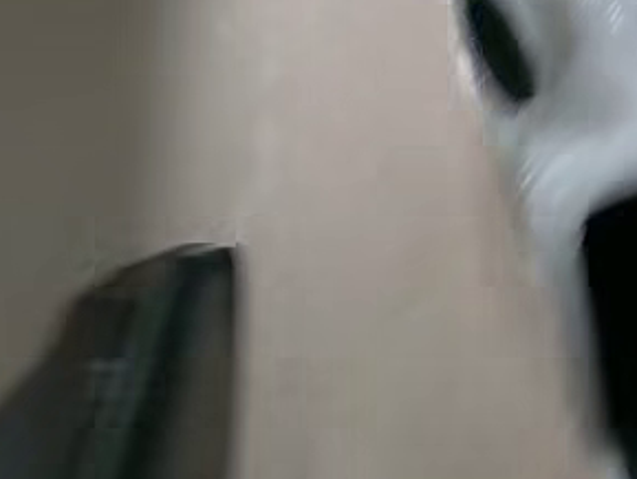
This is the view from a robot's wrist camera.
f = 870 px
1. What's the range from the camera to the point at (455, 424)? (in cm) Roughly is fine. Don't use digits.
Eleven centimetres.
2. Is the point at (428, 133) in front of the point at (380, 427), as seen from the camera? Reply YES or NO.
NO.
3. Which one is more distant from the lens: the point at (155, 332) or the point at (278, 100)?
The point at (278, 100).
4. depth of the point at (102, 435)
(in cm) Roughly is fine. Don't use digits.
Seven centimetres.
